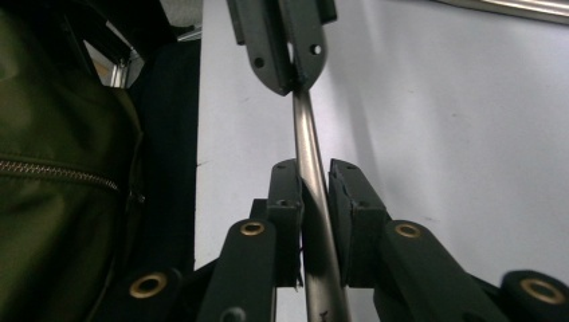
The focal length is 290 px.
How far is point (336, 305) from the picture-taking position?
0.212 feet

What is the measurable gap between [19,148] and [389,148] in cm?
21.5

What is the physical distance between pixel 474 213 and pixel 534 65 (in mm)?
73

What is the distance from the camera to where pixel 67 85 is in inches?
9.24

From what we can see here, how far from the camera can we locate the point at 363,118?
0.140m

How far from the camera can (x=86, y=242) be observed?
8.09 inches

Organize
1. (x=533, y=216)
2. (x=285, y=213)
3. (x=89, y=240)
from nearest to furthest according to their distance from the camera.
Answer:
(x=285, y=213)
(x=533, y=216)
(x=89, y=240)

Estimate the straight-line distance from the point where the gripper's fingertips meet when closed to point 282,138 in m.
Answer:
0.043

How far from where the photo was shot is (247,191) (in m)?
0.143

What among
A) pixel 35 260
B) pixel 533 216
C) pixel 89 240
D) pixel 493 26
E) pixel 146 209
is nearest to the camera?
pixel 533 216

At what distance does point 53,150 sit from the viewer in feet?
0.633

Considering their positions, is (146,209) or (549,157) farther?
(146,209)

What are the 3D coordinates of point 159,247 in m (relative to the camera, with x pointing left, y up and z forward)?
(0.106, -0.073, 0.247)

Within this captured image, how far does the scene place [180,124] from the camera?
271 mm

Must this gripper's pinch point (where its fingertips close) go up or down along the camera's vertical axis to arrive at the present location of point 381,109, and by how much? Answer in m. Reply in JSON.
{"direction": "up", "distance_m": 0.033}

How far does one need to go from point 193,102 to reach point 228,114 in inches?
4.93

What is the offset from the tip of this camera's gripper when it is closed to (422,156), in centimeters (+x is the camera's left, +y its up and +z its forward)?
(-5.1, 1.1, 1.3)

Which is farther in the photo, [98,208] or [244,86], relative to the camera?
[98,208]

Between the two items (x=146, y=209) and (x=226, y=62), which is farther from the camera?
(x=146, y=209)

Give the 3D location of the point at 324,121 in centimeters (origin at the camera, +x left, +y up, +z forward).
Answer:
(-2.0, 2.0, 14.5)

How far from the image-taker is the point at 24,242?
17.3 cm

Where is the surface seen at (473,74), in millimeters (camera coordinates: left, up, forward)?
(-86, 40, 132)

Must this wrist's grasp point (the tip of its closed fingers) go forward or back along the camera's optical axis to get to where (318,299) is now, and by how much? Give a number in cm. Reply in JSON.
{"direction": "back", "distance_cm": 4.7}

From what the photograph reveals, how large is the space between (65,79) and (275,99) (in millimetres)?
194

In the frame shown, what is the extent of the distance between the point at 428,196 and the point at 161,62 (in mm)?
294

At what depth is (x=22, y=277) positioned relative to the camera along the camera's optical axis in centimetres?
17.1
